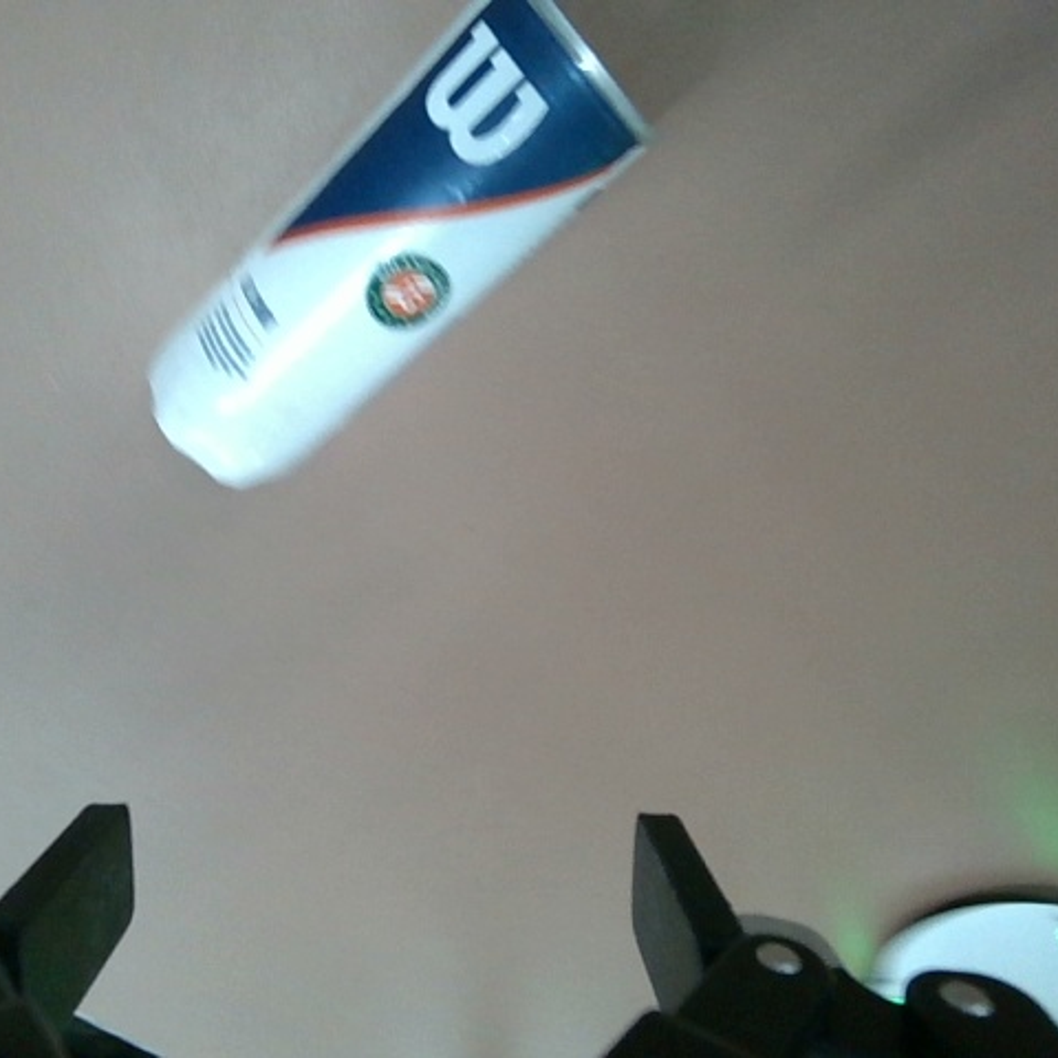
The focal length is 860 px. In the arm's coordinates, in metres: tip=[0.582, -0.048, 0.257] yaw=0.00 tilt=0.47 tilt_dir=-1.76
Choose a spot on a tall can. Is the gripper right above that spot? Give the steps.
Tall can: pixel (512, 122)
Spot straight below the gripper: (467, 372)
Error right in the image ≈ 0.019 m
Error up in the image ≈ 0.110 m
Image right, in the arm's axes = (cos(yaw), sin(yaw)) = (cos(0.00), sin(0.00)) = (1.000, 0.000)
Image up, in the arm's axes = (-sin(yaw), cos(yaw)) = (0.000, 1.000)
Move = error right × image right + error up × image up = 0.019 × (1.000, 0.000) + 0.110 × (0.000, 1.000) = (0.019, 0.110) m
Target = tip + move = (0.582, -0.048) + (0.019, 0.110) = (0.601, 0.062) m
Length of the move = √(0.019² + 0.110²) = 0.112 m
Lined up (within 0.02 m)? 0.112 ≥ 0.02, so no
